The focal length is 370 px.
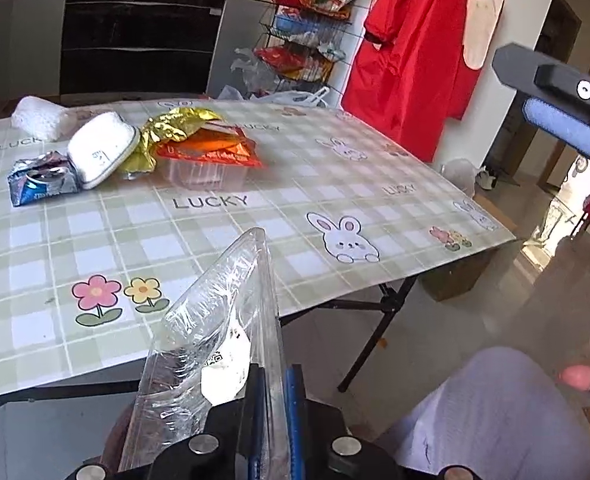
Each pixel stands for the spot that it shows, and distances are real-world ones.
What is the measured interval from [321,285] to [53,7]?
213.6 cm

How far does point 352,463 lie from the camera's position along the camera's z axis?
0.070 meters

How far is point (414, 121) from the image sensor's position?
97.5 cm

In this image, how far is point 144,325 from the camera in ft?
0.841

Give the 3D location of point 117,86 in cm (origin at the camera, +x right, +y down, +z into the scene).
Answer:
(-103.6, -94.7, 187.9)

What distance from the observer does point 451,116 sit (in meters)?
1.015

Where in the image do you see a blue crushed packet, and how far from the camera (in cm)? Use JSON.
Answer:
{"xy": [43, 180], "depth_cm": 31.8}

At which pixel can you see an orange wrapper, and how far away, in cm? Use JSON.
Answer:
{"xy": [209, 148], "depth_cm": 41.6}

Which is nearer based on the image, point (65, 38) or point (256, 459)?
point (256, 459)

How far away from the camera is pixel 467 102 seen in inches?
39.65

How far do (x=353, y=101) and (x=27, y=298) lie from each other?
48.48 inches

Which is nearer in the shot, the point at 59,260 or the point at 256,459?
the point at 256,459

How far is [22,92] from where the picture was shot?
1.584m

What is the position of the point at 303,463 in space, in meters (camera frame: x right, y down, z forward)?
(0.002, 0.049, 0.071)

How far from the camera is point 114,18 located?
1595mm

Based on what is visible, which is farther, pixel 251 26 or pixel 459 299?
pixel 251 26

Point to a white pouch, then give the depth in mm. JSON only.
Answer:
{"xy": [102, 148], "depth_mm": 364}

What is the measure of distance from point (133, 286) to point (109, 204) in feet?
0.428

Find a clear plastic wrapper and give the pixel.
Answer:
(209,353)

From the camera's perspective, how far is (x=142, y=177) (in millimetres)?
424

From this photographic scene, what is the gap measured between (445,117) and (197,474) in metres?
1.140
